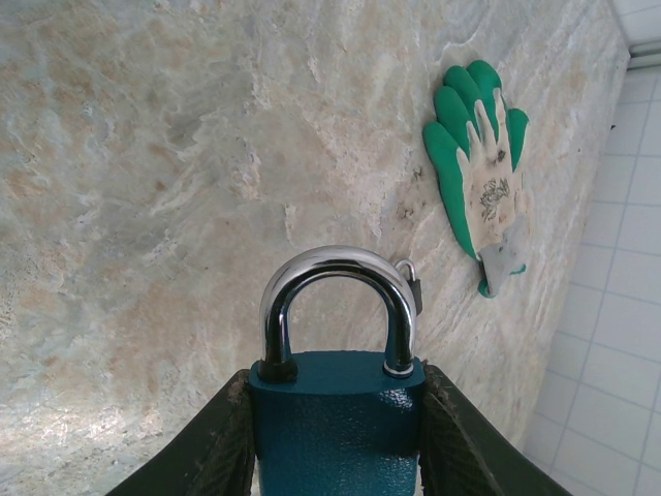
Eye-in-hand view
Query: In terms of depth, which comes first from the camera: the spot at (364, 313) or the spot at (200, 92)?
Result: spot at (200, 92)
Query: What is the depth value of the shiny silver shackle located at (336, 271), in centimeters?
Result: 8.0
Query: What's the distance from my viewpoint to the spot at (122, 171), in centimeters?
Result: 18.6
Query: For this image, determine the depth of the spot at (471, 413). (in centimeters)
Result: 7.0
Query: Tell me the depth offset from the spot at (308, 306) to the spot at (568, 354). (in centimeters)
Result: 35.3
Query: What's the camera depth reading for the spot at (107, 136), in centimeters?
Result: 18.0
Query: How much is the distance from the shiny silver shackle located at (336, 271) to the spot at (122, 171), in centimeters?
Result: 15.0
